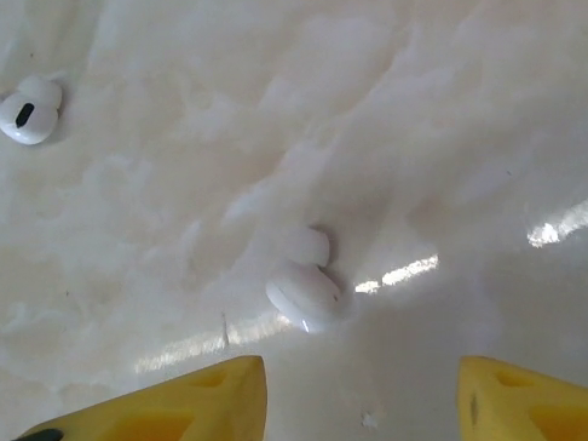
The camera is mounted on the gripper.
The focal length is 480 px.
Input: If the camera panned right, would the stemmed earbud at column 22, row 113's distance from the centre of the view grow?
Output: yes
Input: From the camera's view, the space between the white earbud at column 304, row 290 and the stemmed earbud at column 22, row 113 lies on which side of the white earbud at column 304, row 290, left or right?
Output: left
